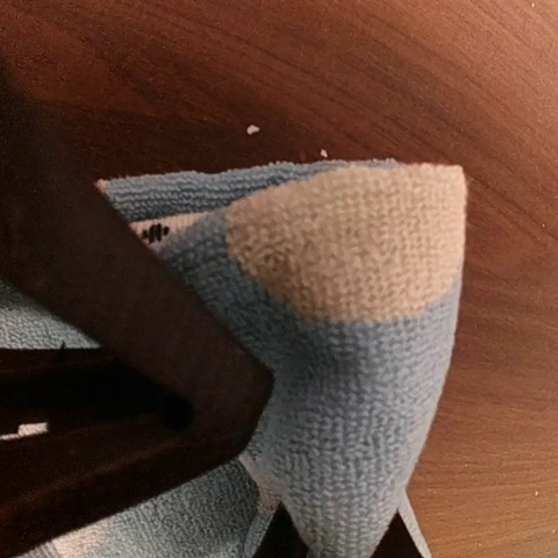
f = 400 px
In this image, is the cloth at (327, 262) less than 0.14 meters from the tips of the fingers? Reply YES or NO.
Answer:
YES
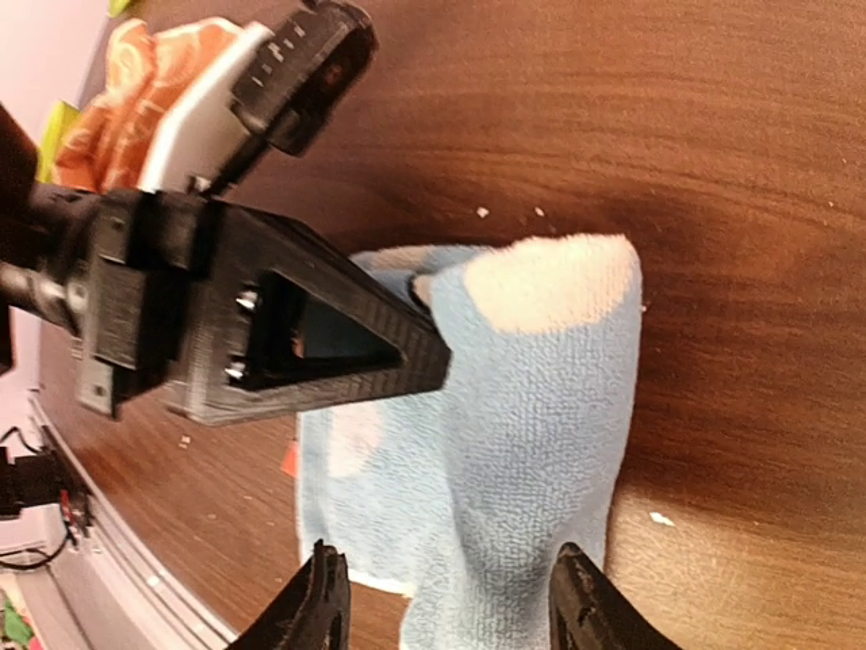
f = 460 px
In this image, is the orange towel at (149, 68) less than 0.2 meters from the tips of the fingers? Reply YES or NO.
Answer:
NO
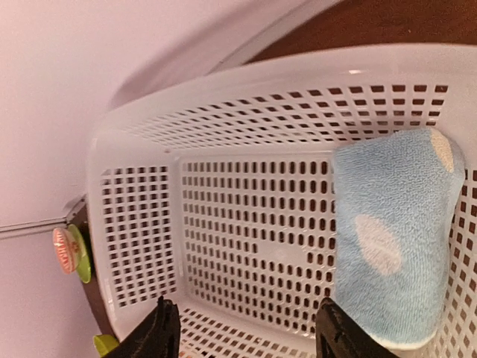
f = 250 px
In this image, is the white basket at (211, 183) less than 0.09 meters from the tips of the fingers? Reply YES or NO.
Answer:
NO
